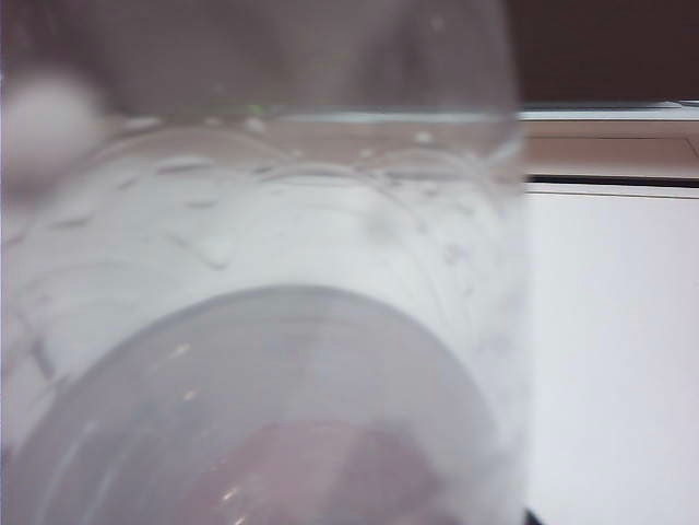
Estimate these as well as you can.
Prompt: Estimate the camera's range to the surface at <525, 348>. Tell me briefly.
Response: The camera is 10.0 inches from the surface at <525, 348>.

Prompt: I'm wondering how far the surface at <525, 348> is from the surface at <597, 144>. Tell me briefly.
Response: Around 11.0 inches, point to point.

Prompt: What is the depth value of the surface at <603, 436>? Tell me briefly.
Response: I'd estimate 8.2 inches.

Prompt: Tell me if the surface at <597, 144> is beyond 32 inches from the camera. Return a boolean.
Response: false

